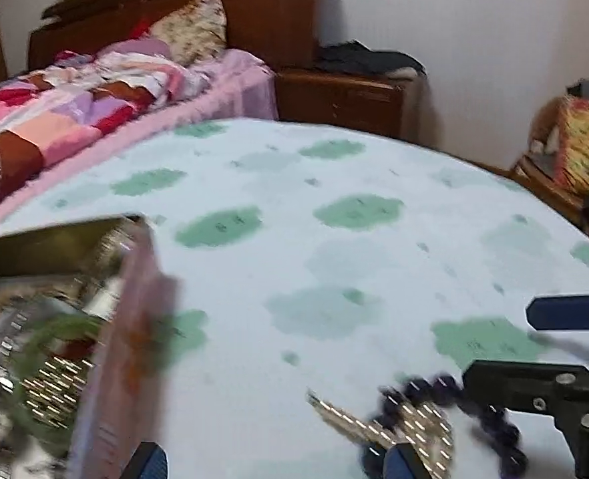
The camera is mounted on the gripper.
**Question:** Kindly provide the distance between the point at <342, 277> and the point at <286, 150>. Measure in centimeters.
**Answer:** 20.5

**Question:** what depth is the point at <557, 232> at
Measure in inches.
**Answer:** 11.5

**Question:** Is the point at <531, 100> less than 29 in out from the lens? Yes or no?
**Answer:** No

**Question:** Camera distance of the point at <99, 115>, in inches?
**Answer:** 42.5

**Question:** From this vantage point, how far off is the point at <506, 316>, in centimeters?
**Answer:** 22.3

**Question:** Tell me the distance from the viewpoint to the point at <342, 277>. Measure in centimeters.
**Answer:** 25.6

